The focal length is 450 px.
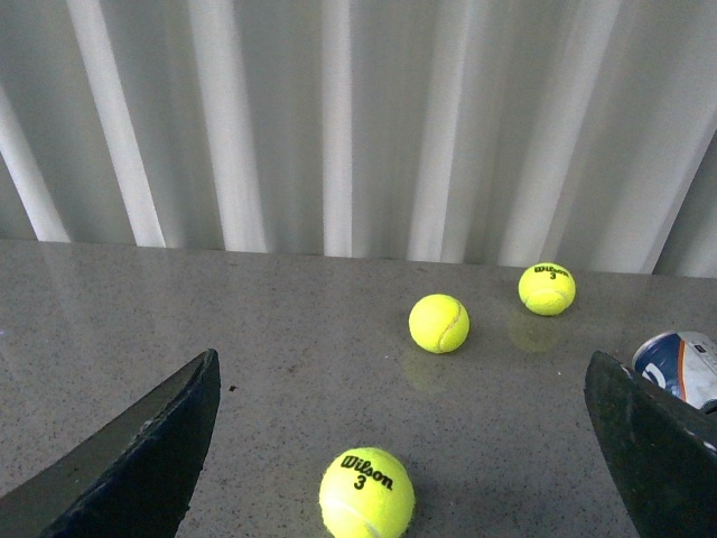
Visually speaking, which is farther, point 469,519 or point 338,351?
point 338,351

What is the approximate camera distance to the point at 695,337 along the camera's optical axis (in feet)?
1.240

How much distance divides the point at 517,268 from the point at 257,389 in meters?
0.438

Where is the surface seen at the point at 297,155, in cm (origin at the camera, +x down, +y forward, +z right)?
(-16.7, 62.2, -8.4)

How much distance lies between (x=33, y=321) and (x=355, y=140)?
0.457 meters

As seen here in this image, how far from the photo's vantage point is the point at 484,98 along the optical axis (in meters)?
0.557

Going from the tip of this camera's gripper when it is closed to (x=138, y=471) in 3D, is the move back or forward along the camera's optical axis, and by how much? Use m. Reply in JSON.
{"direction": "back", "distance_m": 0.032}

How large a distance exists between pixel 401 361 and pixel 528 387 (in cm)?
13.5

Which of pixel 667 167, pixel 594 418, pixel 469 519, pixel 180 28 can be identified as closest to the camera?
pixel 594 418

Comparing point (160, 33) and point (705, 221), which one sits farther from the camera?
point (705, 221)

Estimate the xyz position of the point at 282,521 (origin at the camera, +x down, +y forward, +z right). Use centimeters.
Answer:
(18.6, 33.6, -5.7)

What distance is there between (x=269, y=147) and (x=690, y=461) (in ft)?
1.985

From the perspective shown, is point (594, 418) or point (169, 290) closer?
point (594, 418)

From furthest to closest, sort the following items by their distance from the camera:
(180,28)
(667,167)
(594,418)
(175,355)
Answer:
(667,167)
(180,28)
(175,355)
(594,418)

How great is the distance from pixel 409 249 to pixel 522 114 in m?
0.243

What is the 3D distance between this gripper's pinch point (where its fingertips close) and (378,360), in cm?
39.9

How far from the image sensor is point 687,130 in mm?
564

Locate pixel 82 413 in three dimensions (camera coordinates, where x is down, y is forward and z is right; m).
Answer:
(0.129, 0.418, -0.260)

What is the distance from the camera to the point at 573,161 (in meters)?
0.591

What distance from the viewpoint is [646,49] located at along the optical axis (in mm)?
527

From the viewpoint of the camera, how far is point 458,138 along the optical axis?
1.897ft

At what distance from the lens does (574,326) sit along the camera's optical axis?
1.850 feet

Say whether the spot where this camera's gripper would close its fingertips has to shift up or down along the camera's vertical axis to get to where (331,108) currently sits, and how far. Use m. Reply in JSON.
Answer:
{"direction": "up", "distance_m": 0.236}

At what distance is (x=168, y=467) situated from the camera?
7.8 cm

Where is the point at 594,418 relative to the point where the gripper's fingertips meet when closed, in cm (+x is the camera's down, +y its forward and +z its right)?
(1.0, -0.5, 4.3)

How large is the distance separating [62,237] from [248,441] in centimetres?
54.2

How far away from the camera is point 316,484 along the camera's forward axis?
36.3 cm
